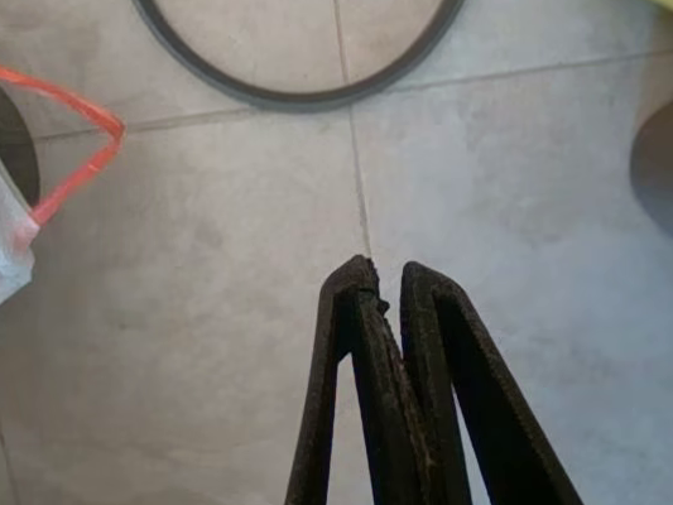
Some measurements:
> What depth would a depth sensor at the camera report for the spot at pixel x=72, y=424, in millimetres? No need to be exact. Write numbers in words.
six hundred twenty-nine millimetres
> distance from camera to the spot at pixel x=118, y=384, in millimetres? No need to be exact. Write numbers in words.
six hundred twenty-eight millimetres
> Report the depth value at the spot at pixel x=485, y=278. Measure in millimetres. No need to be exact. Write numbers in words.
six hundred forty-five millimetres
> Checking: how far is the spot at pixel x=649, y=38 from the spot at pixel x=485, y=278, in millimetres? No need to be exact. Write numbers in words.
two hundred seventeen millimetres
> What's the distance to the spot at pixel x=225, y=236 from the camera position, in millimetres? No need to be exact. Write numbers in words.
six hundred nineteen millimetres
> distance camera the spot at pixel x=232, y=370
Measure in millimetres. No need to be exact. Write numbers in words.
six hundred thirty-five millimetres
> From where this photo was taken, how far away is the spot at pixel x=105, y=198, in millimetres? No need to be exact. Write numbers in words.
six hundred five millimetres
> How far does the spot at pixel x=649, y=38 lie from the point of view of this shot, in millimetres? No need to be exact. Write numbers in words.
six hundred twenty-nine millimetres
